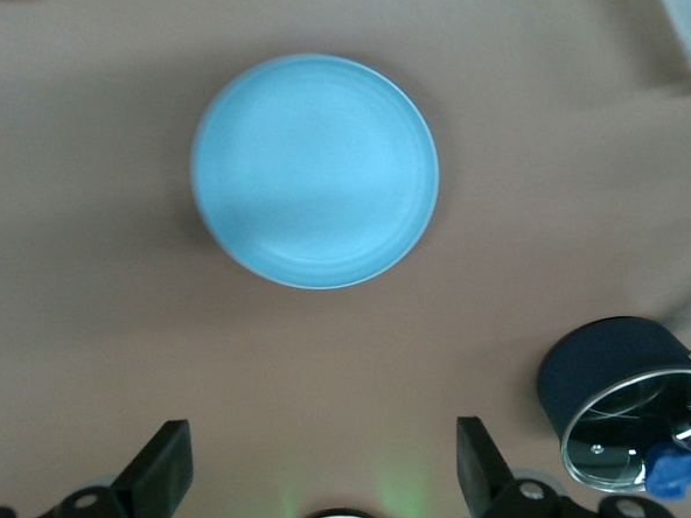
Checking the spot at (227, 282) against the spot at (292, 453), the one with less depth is the spot at (227, 282).
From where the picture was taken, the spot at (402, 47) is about 34.9 cm away.
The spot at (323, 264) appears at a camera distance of 42.9 cm.
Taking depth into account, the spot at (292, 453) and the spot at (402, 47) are 46.8 cm apart.
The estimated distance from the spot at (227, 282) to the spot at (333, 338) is 12.4 cm.
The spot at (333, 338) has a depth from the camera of 47.8 cm.
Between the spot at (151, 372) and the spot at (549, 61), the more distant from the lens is the spot at (151, 372).
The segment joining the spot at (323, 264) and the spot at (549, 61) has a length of 25.6 cm.
